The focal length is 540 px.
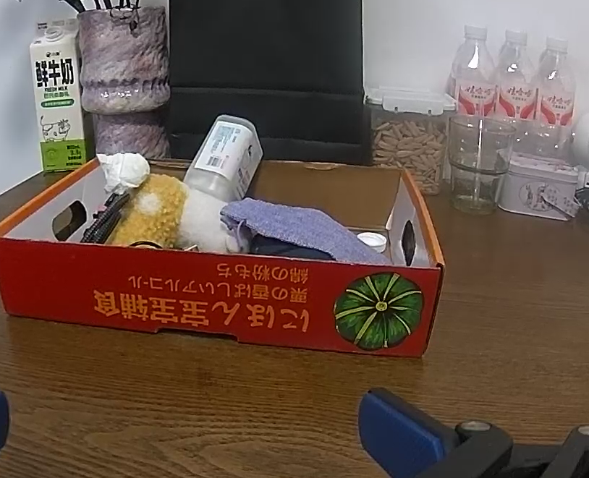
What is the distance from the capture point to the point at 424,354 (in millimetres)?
373

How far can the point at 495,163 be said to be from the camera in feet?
2.157

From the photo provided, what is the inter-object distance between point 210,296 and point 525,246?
0.378 m

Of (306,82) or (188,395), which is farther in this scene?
(306,82)

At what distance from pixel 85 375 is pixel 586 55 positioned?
77.5 cm

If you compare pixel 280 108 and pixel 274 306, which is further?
pixel 280 108

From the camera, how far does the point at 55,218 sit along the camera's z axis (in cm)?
44.8

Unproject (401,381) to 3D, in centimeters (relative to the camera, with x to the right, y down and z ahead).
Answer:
(7.3, 9.2, 34.2)

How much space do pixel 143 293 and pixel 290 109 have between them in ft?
1.264

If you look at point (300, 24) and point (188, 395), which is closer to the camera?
point (188, 395)

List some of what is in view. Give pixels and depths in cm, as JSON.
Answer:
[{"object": "purple knitted cloth", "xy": [289, 228], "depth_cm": 43.8}]

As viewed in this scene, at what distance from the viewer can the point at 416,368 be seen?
35.6cm

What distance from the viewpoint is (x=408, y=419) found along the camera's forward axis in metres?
0.107

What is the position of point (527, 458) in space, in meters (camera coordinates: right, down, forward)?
(0.045, 0.039, 0.088)

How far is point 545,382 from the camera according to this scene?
0.345 metres

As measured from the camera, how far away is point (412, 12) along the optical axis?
709mm

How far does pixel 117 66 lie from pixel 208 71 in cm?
12.3

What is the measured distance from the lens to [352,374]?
34.8 cm
